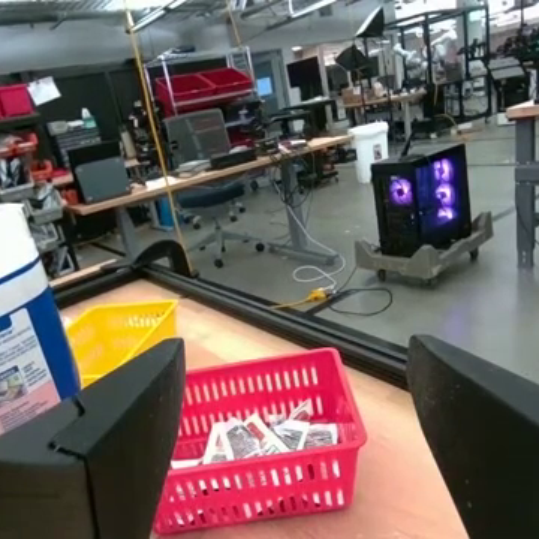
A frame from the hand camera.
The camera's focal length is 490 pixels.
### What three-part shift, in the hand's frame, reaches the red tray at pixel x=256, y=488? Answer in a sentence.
In gripper coordinates, the offset from the fingertips to the red tray at pixel x=256, y=488 is 0.5 cm left, 17.8 cm down and 14.1 cm forward.

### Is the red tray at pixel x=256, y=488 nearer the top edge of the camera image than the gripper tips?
No.

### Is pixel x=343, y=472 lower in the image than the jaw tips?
Yes.

